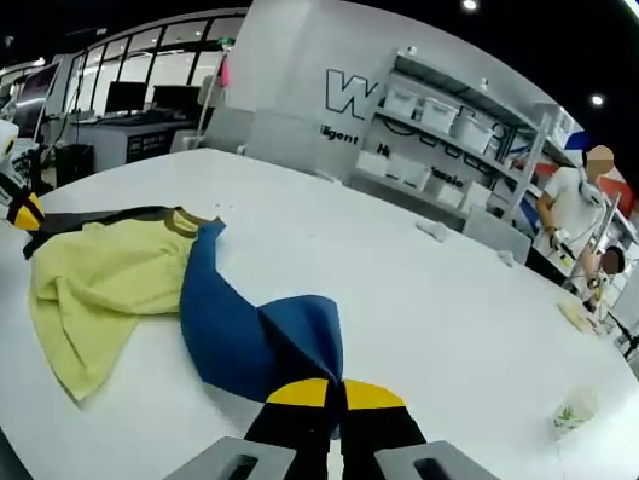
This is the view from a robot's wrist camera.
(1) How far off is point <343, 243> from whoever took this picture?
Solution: Approximately 0.558 m.
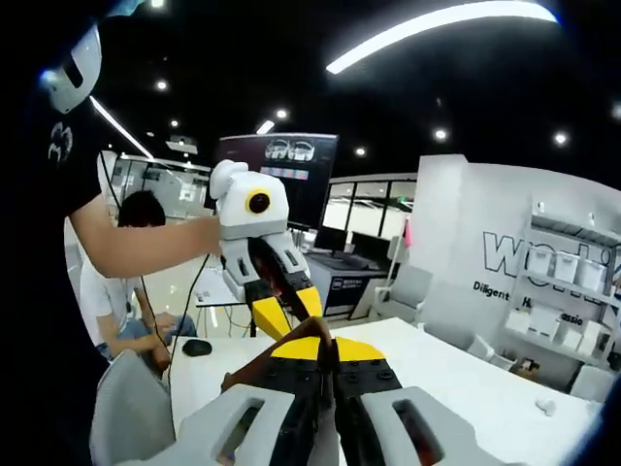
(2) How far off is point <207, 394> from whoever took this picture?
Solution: Approximately 0.346 m.
